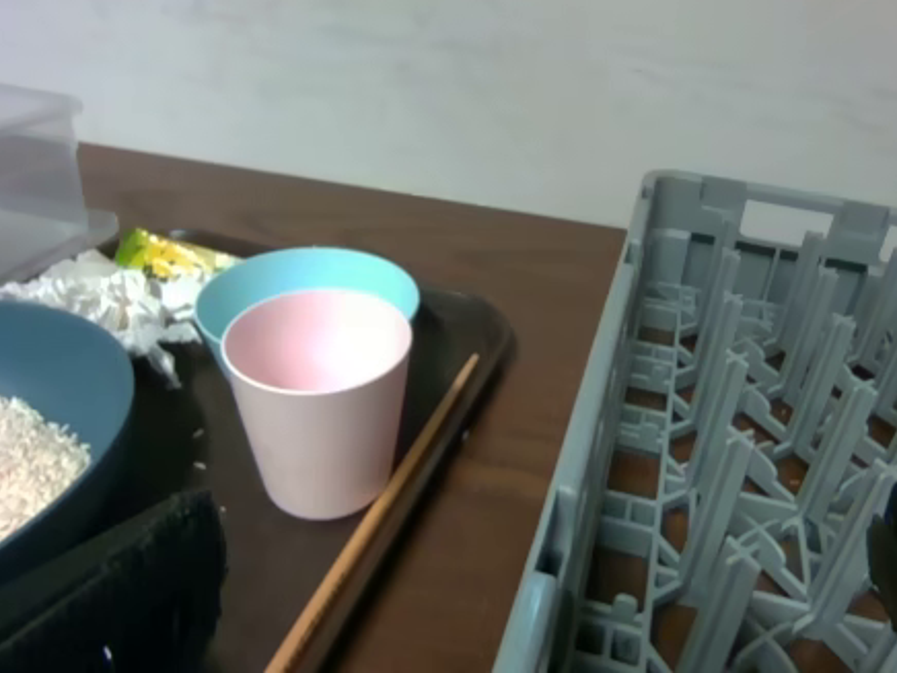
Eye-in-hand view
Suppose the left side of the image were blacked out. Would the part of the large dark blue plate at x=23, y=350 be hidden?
yes
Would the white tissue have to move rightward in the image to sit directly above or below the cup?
yes
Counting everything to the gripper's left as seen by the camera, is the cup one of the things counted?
yes
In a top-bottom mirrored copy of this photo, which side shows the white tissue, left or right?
left
